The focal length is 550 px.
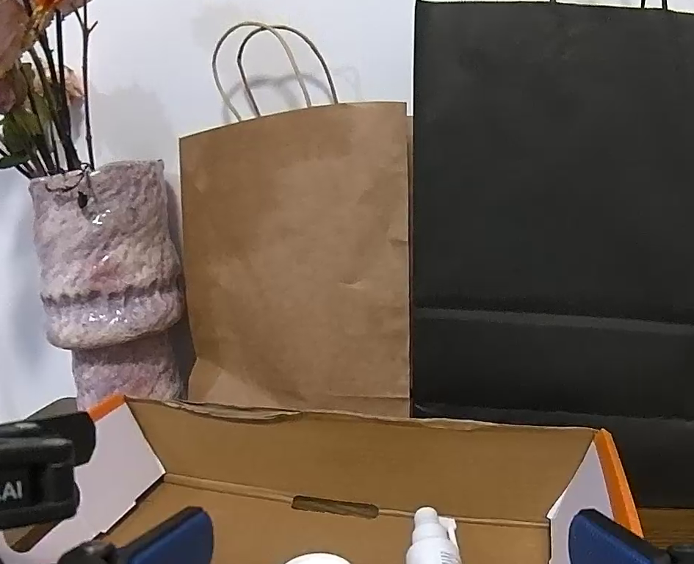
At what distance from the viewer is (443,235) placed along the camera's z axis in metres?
0.327

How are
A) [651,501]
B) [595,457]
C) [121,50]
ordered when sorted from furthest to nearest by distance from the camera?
[121,50], [651,501], [595,457]

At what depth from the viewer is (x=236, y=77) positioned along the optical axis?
1.532 ft

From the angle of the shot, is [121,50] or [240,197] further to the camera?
[121,50]

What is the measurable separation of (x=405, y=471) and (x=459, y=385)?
2.53 inches

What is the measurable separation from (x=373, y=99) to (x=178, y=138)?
0.565ft

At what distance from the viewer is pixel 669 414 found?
0.293 meters

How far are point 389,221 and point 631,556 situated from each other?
1.041ft

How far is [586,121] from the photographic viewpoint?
0.959 feet

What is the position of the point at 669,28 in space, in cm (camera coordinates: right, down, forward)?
(18.7, -16.5, 26.4)

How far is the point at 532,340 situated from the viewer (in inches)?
12.54

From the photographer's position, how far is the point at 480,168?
12.45 inches

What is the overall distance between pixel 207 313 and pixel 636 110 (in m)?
0.361

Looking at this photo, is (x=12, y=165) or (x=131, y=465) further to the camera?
(x=12, y=165)

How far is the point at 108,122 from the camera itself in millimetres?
517

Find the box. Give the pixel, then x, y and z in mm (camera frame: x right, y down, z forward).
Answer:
(354,441), at (4, 97, 323)

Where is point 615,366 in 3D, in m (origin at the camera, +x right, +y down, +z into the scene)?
(0.164, 0.047, 0.303)

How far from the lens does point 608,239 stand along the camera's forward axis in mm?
296
